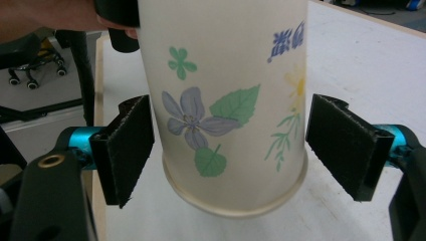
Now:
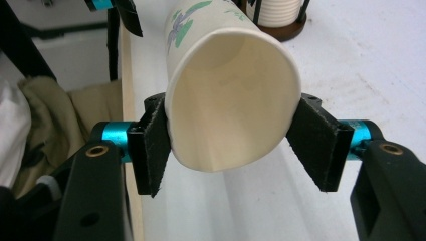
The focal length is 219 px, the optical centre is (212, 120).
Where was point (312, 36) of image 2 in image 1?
hidden
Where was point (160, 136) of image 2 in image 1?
on the gripper
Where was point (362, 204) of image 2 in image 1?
on the gripper
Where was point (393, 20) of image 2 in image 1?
[368, 63]
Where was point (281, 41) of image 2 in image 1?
hidden
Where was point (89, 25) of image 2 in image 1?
[73, 101]
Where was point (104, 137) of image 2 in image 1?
on the gripper
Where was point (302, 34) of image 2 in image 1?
hidden
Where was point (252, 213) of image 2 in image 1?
out of view
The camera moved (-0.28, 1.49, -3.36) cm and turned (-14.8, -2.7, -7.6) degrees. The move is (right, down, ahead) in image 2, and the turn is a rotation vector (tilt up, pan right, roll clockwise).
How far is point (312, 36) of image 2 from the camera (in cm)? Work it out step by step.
Match in image 1: hidden, so can't triangulate
Depth ~ 29.6 cm
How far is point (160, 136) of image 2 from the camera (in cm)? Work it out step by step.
Match in image 1: it moves with the camera, so can't triangulate
Depth ~ 8.4 cm
